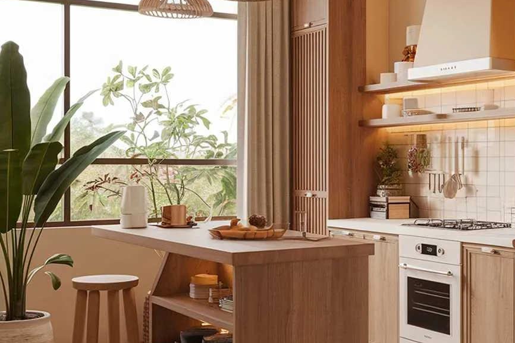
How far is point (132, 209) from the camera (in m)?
4.414
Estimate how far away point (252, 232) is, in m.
3.793
